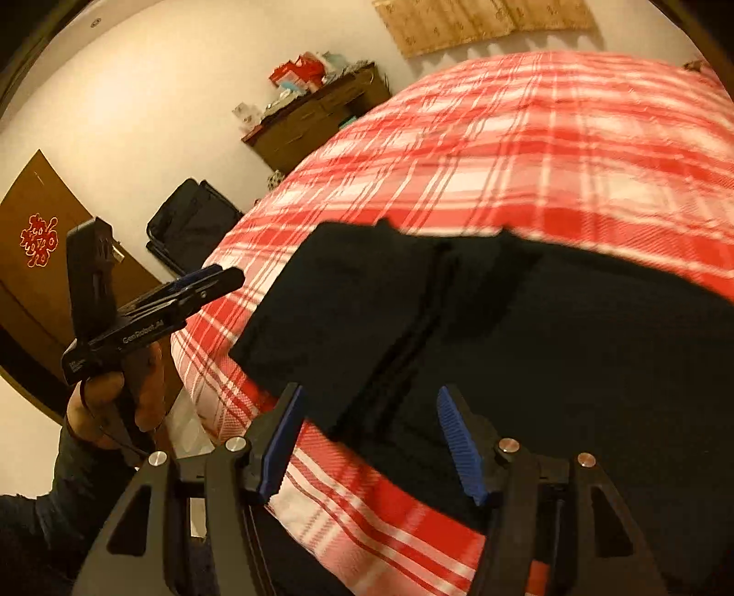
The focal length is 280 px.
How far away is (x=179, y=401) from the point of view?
4.955 ft

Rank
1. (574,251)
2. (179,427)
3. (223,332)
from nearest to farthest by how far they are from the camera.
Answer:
(574,251) < (223,332) < (179,427)

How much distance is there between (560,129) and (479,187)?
0.516ft

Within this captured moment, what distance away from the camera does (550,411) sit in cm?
10.2

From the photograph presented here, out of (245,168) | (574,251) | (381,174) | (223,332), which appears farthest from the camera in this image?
(245,168)

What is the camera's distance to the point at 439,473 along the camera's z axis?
118 millimetres

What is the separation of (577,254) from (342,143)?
20.96 inches

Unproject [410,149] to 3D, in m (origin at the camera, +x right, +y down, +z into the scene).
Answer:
(0.060, -0.246, 0.362)

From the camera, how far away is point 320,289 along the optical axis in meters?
0.223

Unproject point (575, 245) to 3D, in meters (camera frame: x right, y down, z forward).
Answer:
(0.135, -0.046, 0.146)

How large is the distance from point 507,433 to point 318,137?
193.9 centimetres

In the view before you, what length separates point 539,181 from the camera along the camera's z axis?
19.2cm

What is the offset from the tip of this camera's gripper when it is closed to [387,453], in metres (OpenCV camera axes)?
(0.008, 0.039, 0.011)

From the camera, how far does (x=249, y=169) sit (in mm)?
1790

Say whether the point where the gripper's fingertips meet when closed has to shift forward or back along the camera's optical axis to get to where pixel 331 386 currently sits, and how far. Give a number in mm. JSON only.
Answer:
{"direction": "forward", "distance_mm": 42}

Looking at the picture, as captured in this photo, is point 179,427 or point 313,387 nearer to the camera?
point 313,387

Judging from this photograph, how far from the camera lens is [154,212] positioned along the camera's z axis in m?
1.412

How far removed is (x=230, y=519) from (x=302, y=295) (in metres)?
0.198

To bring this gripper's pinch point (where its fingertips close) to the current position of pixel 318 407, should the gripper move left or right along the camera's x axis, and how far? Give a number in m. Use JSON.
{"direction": "left", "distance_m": 0.033}

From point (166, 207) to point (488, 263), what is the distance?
6.519ft

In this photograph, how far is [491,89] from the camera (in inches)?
16.06

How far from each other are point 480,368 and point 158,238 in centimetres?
193.9

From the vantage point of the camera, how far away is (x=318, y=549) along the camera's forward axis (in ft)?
0.444

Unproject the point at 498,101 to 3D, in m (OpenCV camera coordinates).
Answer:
(0.226, -0.378, 0.349)

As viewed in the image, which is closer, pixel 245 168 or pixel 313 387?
pixel 313 387

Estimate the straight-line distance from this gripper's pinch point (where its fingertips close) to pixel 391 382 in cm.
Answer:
2.7

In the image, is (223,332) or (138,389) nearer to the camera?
(138,389)
